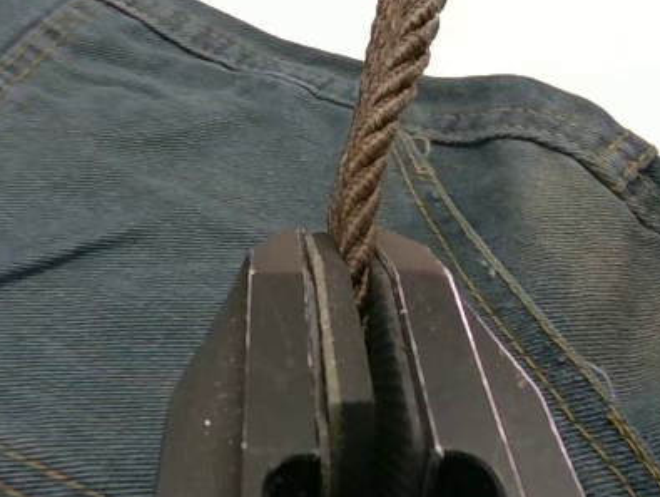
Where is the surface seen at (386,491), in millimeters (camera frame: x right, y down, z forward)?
(5, 24, 65)

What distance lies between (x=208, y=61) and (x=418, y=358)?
19.2cm

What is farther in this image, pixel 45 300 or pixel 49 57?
pixel 49 57

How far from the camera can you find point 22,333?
0.503ft

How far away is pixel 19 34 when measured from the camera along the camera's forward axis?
22.2 cm

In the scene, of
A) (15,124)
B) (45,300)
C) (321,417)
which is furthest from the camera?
(15,124)

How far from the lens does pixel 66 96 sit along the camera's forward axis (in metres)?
0.21

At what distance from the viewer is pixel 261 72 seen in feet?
0.76

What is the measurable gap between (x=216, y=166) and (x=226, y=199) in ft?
0.05

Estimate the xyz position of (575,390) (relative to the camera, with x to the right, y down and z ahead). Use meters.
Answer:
(0.055, 0.032, 0.152)

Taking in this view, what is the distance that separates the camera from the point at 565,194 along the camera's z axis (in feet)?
0.63

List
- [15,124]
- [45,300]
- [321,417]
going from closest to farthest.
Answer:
[321,417] → [45,300] → [15,124]

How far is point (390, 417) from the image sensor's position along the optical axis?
0.07 m

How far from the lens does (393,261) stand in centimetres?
7.7

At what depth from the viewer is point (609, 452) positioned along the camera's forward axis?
14.1 cm

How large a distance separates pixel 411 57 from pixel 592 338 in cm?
10.3

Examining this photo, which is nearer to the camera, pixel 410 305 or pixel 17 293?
pixel 410 305

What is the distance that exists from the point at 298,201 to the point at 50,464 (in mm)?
96

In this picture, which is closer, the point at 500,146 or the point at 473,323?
the point at 473,323

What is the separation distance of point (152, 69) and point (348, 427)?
0.632 feet

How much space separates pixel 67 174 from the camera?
0.616 ft

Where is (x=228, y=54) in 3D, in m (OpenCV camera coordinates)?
(-0.038, -0.071, 0.236)

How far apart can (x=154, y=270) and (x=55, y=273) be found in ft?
0.08
